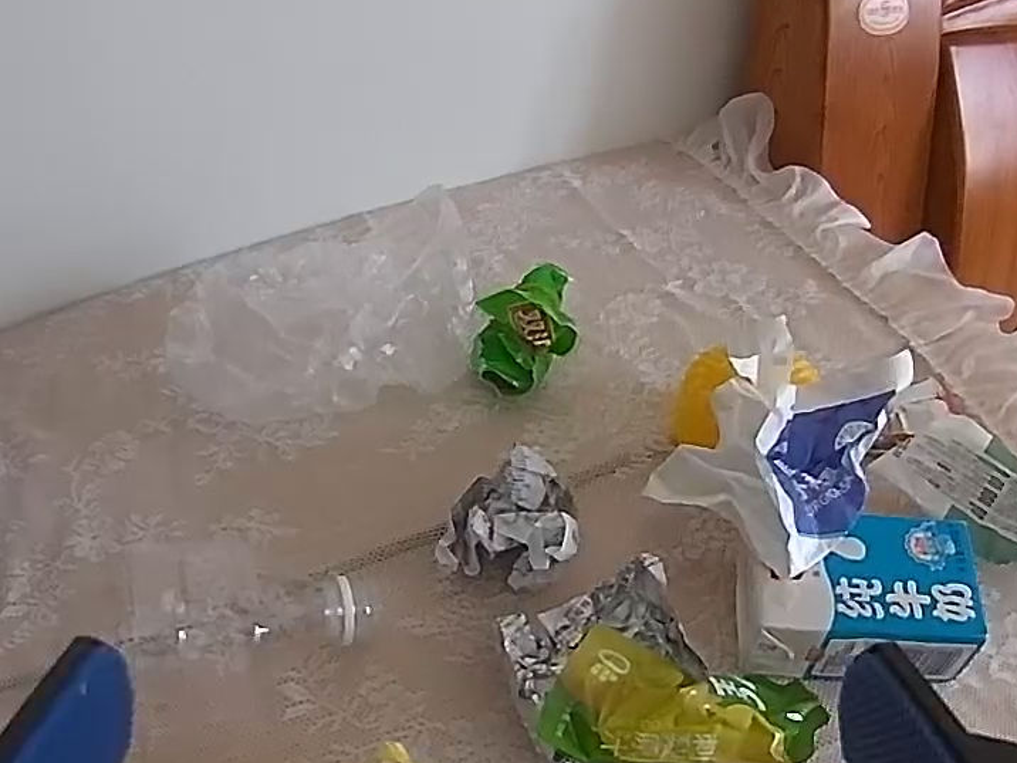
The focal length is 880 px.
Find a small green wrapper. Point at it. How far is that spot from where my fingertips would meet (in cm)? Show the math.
Where the fingertips would meet: at (483, 645), depth: about 13.1 cm
Small green wrapper: at (527, 333), depth: about 45.7 cm
Forward = object depth - fingertip depth = 45.7 - 13.1 = 32.6 cm
Right of the fingertips: about 2.3 cm
Down from the fingertips: about -7.9 cm
Straight-line distance = sqrt(forward^2 + right^2 + down^2) = sqrt(32.6^2 + 2.3^2 + (-7.9)^2) = 33.6 cm
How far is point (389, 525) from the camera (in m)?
0.42
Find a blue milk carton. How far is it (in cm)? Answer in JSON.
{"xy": [905, 596], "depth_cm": 33.3}
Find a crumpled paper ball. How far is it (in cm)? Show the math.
Position in the image: (513, 517)
Edges: (458, 575), (565, 484)
Apparent size = sqrt((565 - 458)^2 + (575 - 484)^2) = 140 px
Real size: about 6.3 cm
Distance = focal length * real size / apparent size = 880 * 6.3 / 140 = 39.6 cm
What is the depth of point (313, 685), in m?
0.36
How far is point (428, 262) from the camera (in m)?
0.57
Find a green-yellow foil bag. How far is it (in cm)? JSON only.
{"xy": [656, 702], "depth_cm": 31.3}
